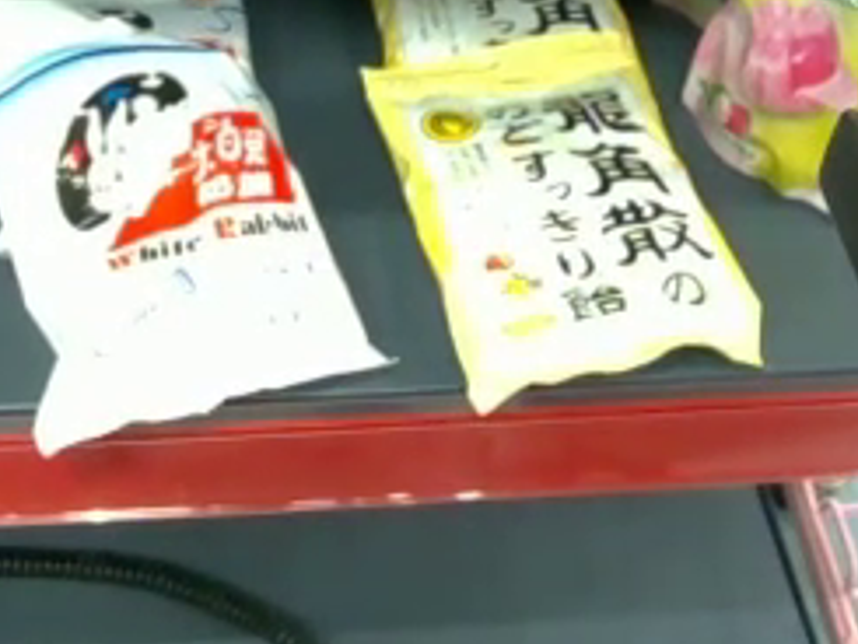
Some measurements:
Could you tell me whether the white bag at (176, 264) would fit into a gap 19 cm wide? Yep.
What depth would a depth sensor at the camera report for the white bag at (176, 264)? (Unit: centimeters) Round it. 38
